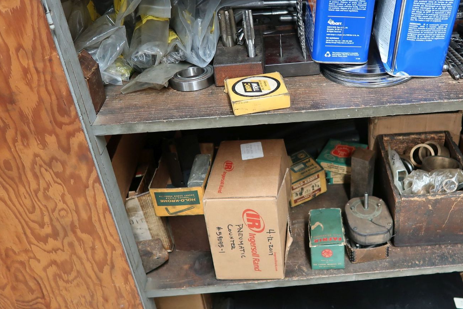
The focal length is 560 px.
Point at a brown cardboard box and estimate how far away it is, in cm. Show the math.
Location: (248, 209)
Edge pixels: (246, 278), (251, 141)
Size in pixels = sqrt((251 - 246)^2 + (278 - 141)^2) = 137 px
Real size: about 22.1 cm
Depth = focal length * real size / size in pixels = 560 * 22.1 / 137 = 90.3 cm
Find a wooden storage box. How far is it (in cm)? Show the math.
Location: (428, 207)
Edge pixels: (394, 135), (453, 243)
Size in pixels = sqrt((453 - 394)^2 + (243 - 135)^2) = 123 px
Real size: about 21.6 cm
Depth = focal length * real size / size in pixels = 560 * 21.6 / 123 = 98.3 cm
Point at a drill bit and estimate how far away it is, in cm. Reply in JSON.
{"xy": [299, 13], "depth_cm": 93.6}
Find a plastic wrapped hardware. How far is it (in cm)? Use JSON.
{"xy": [437, 180], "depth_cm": 100.3}
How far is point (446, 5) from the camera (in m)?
0.797
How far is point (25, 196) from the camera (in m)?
0.801
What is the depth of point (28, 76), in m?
0.724
